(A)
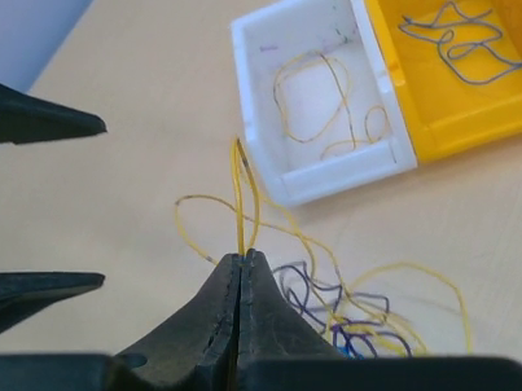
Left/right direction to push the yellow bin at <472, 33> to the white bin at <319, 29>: left.
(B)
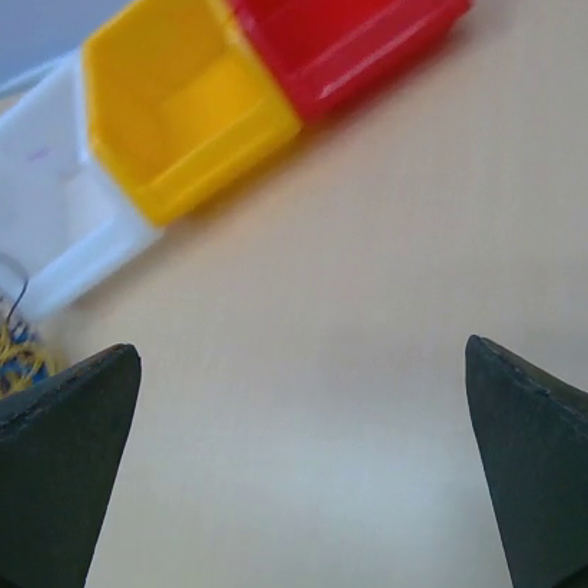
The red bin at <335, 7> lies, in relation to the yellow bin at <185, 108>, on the right side of it in the image.
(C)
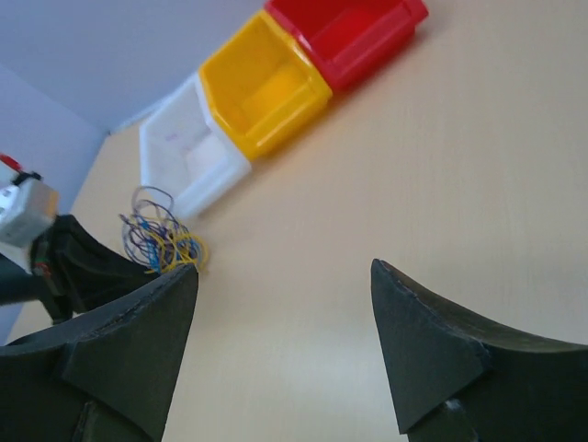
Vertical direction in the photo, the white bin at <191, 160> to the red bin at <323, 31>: up.
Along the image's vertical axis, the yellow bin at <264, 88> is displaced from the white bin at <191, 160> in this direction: up.
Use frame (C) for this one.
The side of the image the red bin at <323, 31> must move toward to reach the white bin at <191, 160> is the left.
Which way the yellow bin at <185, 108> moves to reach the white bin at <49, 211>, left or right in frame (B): left.
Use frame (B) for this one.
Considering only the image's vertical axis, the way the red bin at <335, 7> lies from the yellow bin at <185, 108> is up.
